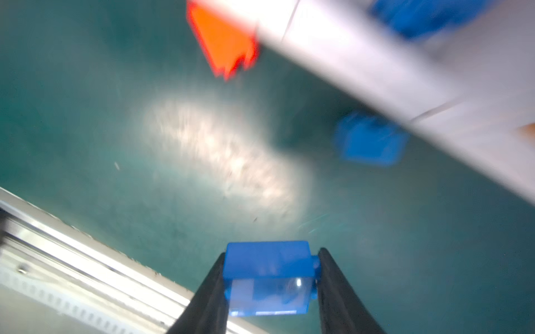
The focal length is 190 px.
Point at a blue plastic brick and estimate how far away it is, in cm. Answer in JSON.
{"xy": [268, 270], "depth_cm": 7.9}
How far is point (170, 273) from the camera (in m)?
0.216
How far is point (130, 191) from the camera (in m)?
0.184
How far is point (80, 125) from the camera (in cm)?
16.6
